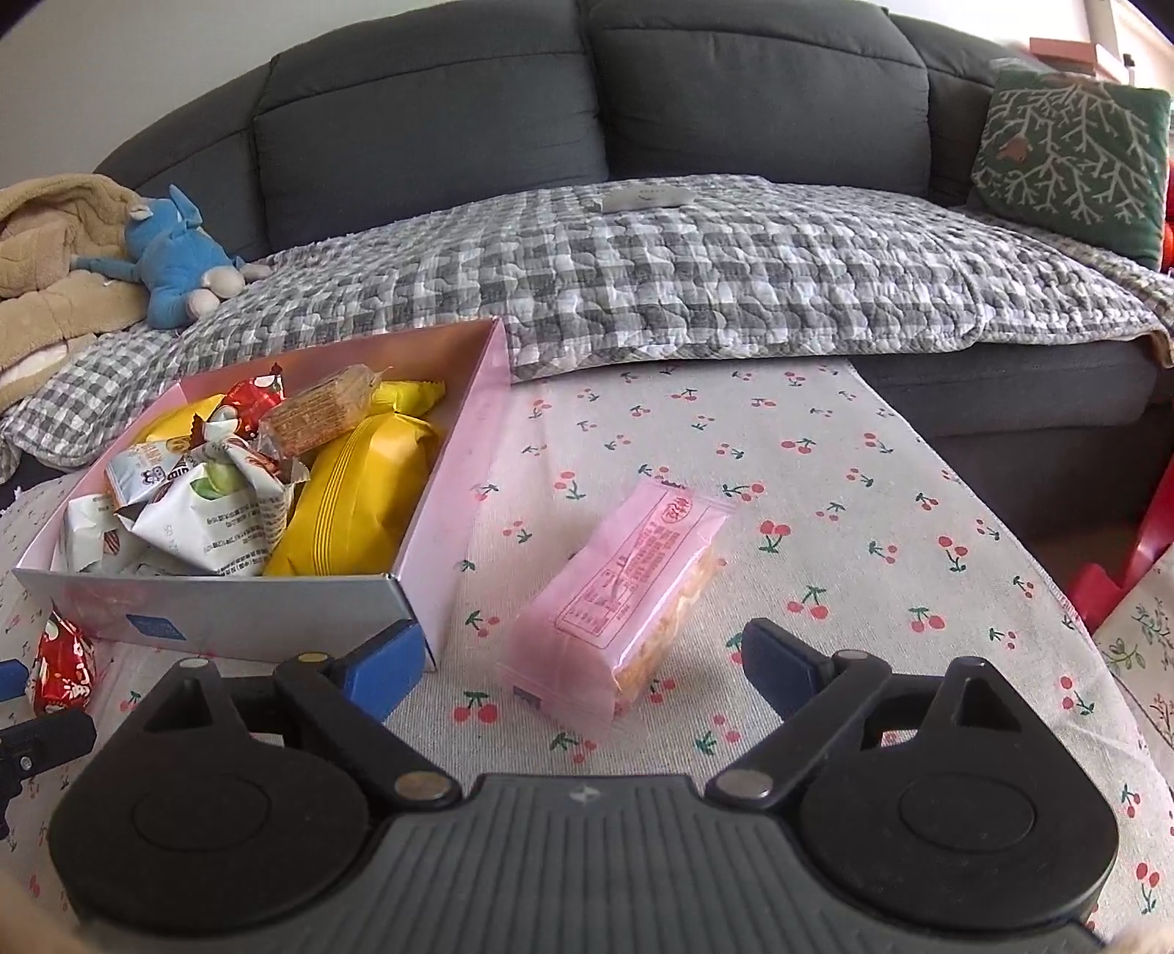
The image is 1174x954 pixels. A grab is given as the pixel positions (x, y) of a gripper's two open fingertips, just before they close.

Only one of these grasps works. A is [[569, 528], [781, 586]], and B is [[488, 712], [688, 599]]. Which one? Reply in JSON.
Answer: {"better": "A", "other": "finger_hits_object"}

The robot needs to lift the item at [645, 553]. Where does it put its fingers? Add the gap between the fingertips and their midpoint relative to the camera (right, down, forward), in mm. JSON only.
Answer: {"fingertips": [[550, 564], [723, 671]], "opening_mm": 72, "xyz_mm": [15, 36, 170]}

